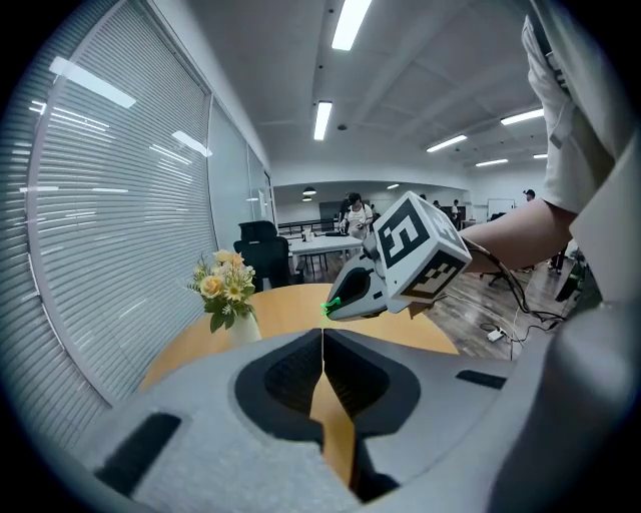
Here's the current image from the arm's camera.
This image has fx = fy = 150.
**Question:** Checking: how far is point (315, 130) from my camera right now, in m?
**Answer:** About 2.47m

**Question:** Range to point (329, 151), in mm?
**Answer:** About 3705mm

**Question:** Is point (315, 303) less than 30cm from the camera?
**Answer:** Nope

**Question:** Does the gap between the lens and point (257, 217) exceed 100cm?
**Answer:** Yep

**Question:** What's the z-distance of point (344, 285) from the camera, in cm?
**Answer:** About 22cm

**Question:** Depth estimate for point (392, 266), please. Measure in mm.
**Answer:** About 125mm

